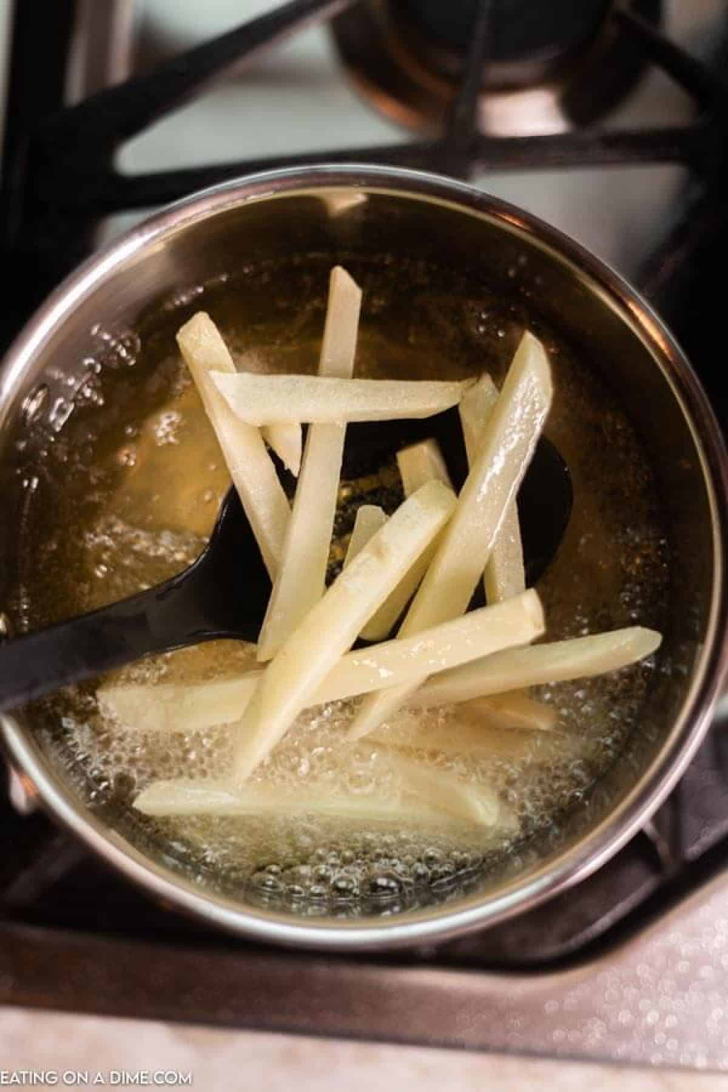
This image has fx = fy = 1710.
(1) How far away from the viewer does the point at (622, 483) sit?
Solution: Approx. 446 mm
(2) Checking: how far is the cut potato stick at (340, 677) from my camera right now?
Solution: Approx. 406 mm
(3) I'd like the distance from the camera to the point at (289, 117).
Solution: Approx. 523 mm
